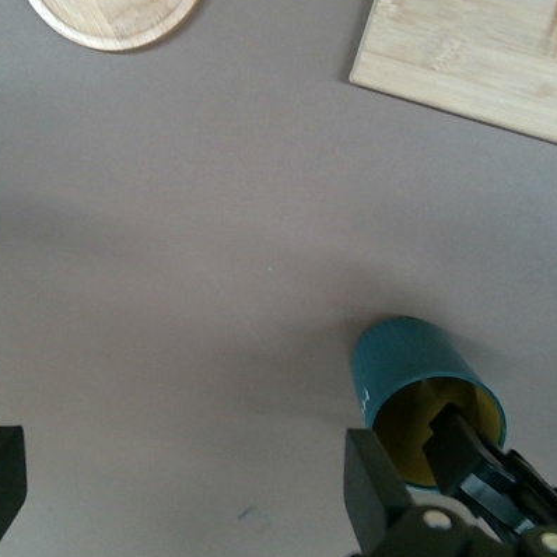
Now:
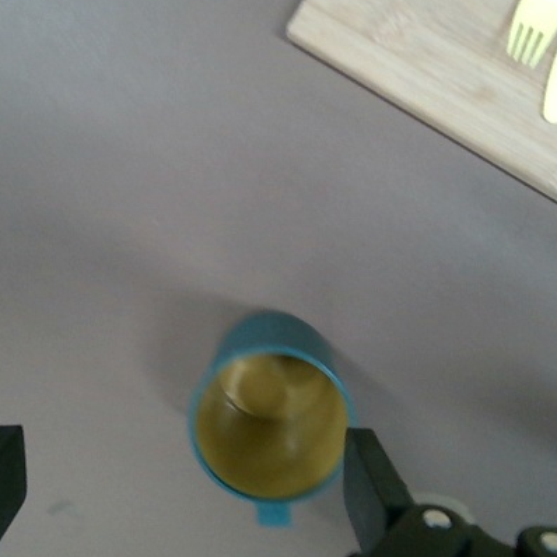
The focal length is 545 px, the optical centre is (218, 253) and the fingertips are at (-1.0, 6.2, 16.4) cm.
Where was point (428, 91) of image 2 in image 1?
[493, 101]
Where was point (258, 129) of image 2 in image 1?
[342, 167]
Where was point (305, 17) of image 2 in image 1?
[366, 64]
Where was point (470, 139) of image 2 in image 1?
[539, 132]
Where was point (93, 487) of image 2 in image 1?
[271, 491]
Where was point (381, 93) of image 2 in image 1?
[449, 110]
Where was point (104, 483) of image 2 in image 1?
[280, 486]
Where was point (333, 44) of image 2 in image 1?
[397, 81]
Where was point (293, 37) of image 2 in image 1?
[357, 82]
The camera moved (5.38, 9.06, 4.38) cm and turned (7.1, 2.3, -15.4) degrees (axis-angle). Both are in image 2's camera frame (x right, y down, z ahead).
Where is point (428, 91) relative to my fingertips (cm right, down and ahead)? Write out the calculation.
In image 1: (493, 101)
Lens distortion: small
Without the rotation = (493, 101) rotated by (-7.1, -2.3, 15.4) degrees = (482, 245)
Disparity in y = 245 - 91 = 154 px
Pixels from centre = 245 - 253 = -8 px
Depth = (focal length * move down - pixels from centre * move ahead) / disparity = (545 * 9.06 - (-8) * 4.38) / 154 = (4937.7 - (-35.04)) / 154 = 4972.74 / 154 = 32.3 cm
Right of the camera ≈ 12.6 cm
Down from the camera ≈ -9.7 cm
Offset = (right, down, depth) - fingertips = (12.6, -9.7, 32.3) - (-1.0, 6.2, 16.4) = (13.6, -15.9, 15.9) cm
Between the fingers? no
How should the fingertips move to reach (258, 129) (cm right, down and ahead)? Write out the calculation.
In image 1: (342, 167)
Lens distortion: small
Without the rotation = (342, 167) rotated by (-7.1, -2.3, 15.4) degrees = (328, 267)
Disparity in y = 267 - 129 = 138 px
Pixels from centre = 267 - 253 = 14 px
Depth = (focal length * move down - pixels from centre * move ahead) / disparity = (545 * 9.06 - 14 * 4.38) / 138 = (4937.7 - 61.32) / 138 = 4876.38 / 138 = 35.3 cm
Right of the camera = (x - centre x) * depth / focal length = (258 - 218) * 35.3 / 545 = 2.6 cm
Down from the camera = (y - centre y) * depth / focal length = (129 - 253) * 35.3 / 545 = -8.0 cm
Offset = (right, down, depth) - fingertips = (2.6, -8.0, 35.3) - (-1.0, 6.2, 16.4) = (3.6, -14.2, 18.9) cm
Between the fingers? no
